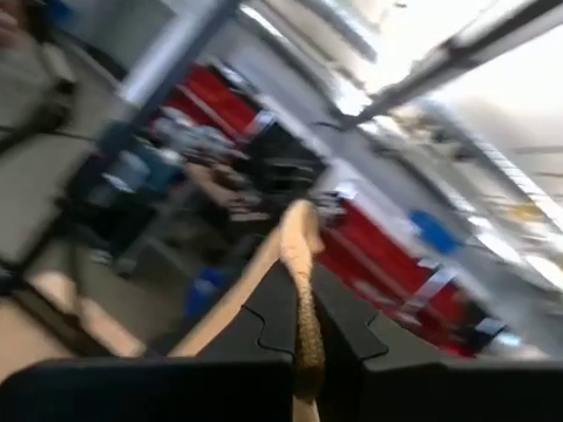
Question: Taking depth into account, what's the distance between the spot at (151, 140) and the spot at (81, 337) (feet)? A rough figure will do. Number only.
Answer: 6

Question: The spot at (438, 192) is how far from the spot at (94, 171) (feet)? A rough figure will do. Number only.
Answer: 11

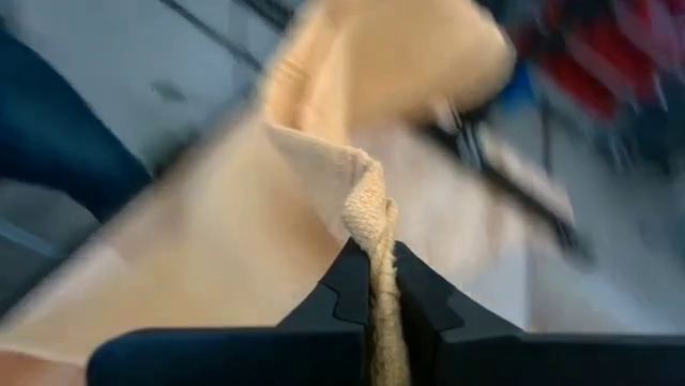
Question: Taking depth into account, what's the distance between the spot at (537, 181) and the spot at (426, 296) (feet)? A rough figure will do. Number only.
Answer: 3

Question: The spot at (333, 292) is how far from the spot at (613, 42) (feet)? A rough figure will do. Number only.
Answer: 12

